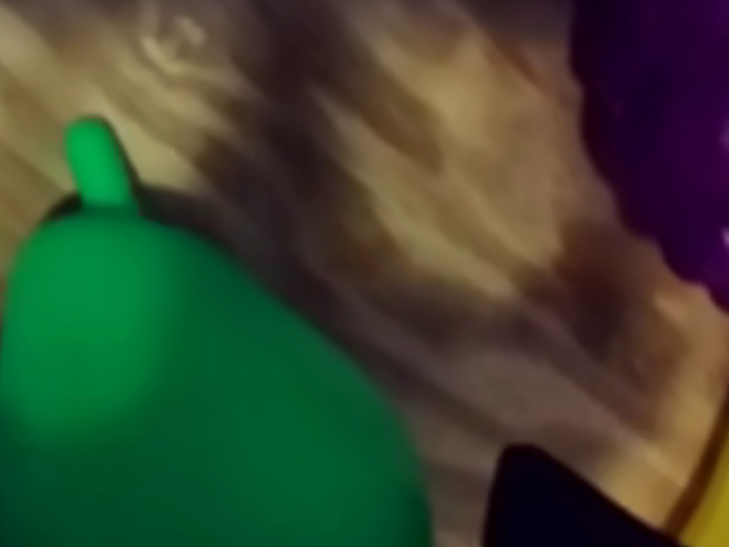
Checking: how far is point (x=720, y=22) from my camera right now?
112 mm

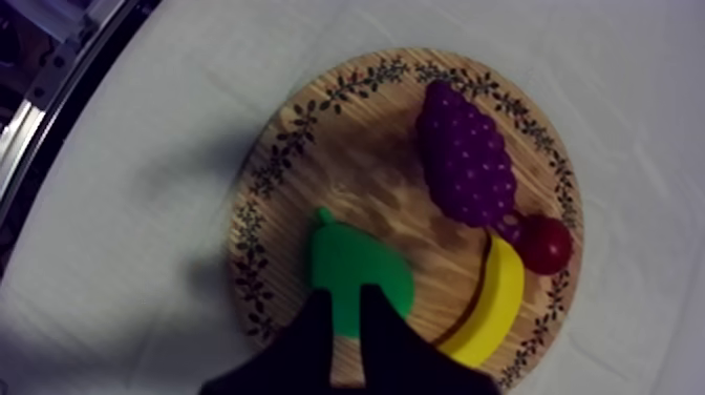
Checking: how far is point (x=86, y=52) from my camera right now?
238 mm

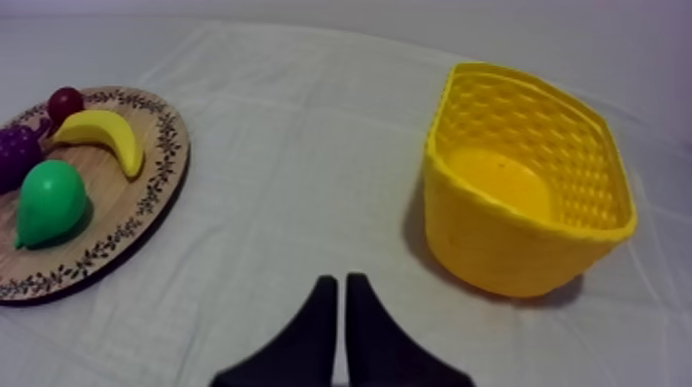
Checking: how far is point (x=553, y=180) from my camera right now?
402 mm

